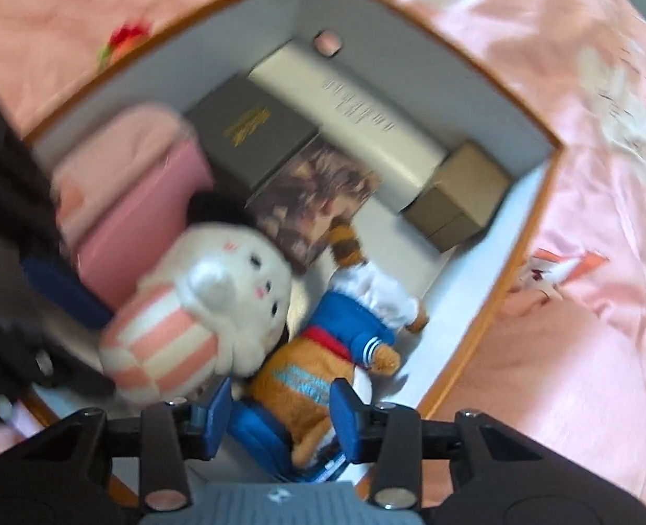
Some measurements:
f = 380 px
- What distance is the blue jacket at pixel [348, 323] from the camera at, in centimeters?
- 19.8cm.
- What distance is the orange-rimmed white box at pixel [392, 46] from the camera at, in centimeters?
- 24.2cm.
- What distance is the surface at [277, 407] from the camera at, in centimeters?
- 17.8cm.
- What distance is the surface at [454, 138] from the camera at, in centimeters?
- 27.2cm.
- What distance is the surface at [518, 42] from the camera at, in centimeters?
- 32.6cm.
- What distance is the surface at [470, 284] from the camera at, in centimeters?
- 21.1cm.
